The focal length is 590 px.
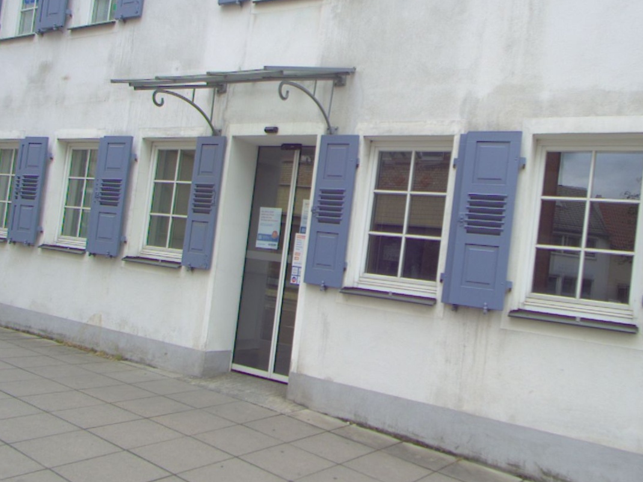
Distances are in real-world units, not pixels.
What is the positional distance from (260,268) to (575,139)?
550 centimetres

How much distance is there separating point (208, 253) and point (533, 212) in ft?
10.8

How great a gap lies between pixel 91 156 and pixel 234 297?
2.94 meters

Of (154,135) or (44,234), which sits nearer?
(154,135)

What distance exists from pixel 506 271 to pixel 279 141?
2831 mm

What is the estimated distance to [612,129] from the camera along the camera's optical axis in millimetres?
4196

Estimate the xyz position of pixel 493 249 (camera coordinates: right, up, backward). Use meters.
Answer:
(1.32, -0.06, -4.45)

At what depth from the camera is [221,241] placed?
624 centimetres

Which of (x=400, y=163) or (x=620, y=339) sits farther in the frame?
(x=400, y=163)

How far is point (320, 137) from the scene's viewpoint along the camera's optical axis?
18.5ft

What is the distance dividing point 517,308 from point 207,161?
353cm

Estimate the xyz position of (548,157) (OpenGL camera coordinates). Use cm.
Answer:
(181, 64, -462)

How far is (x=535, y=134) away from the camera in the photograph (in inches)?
177

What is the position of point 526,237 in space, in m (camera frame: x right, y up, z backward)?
(1.60, 0.03, -4.50)

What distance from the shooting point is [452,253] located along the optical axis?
4.69 metres

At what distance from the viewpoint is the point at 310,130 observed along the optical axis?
5724mm

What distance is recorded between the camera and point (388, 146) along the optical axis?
540cm

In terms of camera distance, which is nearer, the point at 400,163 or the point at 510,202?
the point at 510,202

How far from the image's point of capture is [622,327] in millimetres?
4057

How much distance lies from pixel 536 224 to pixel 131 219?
15.1 ft

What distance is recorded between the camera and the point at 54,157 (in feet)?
26.2

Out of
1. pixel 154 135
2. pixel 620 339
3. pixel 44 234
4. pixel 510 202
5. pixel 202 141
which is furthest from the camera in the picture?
pixel 44 234

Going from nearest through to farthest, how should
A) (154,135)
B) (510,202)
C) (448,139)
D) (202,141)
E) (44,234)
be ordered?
(510,202), (448,139), (202,141), (154,135), (44,234)
